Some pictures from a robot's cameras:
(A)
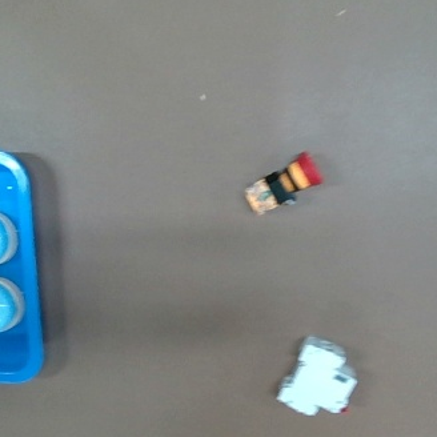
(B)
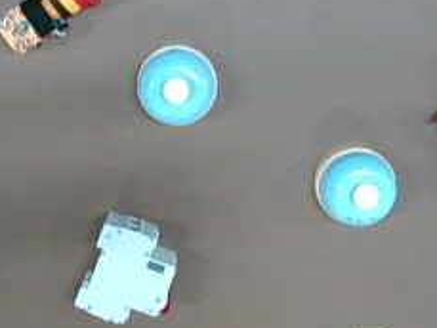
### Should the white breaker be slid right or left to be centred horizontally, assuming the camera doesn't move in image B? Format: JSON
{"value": "right"}

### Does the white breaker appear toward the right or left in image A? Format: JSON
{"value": "right"}

